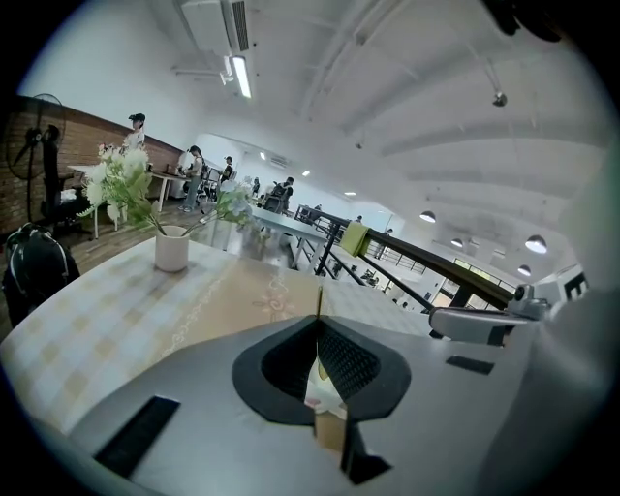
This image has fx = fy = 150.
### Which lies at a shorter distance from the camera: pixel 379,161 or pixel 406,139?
Pixel 406,139.

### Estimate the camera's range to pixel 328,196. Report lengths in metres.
5.04 m.

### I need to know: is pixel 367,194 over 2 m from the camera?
Yes.

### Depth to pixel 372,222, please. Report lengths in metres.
5.00 m.

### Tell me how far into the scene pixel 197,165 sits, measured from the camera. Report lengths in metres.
2.69 m.

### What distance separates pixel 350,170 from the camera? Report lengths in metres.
4.06 m.

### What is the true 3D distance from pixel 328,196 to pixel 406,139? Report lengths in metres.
2.99 m.

